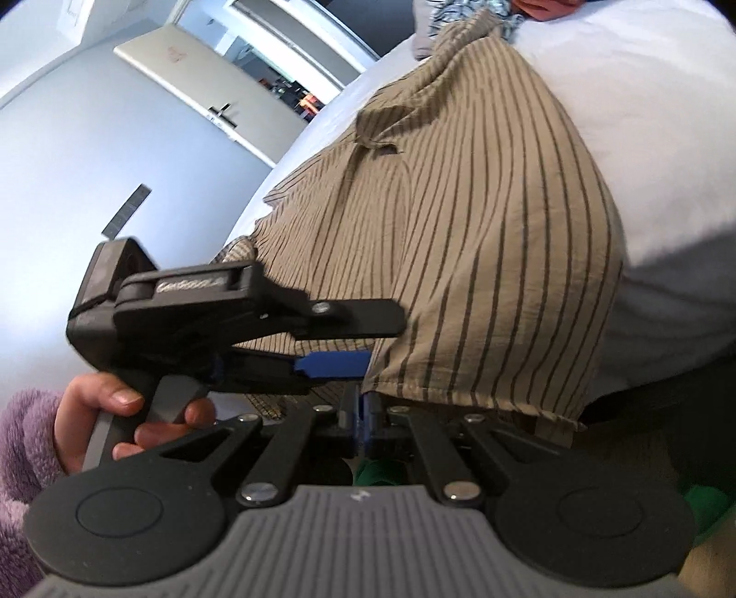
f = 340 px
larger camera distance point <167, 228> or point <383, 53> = point <383, 53>
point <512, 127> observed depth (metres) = 0.24
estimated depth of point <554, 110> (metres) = 0.21
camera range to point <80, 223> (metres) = 1.38
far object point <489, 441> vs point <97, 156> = point <97, 156>
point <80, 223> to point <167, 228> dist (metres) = 0.56
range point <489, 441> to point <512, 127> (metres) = 0.27
